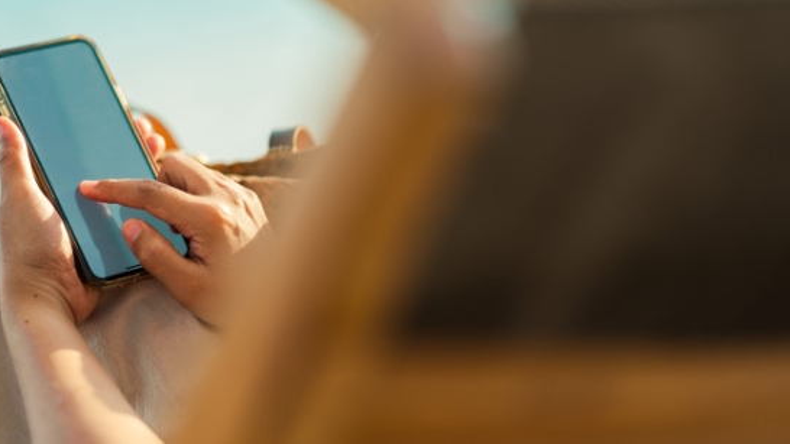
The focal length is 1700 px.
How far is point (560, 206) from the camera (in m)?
0.56
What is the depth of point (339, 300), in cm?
55.0
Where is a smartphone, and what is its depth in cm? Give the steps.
Position in the image: (77, 146)
Opposite edges: (34, 45), (132, 276)
Size in the image = √((132 - 34)² + (276 - 45)²) = 251 px
Actual size ≈ 15.0 cm
Distance from the camera = focal length · actual size / size in the image = 1700 · 15.0 / 251 = 101.6 cm
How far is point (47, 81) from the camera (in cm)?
102.4
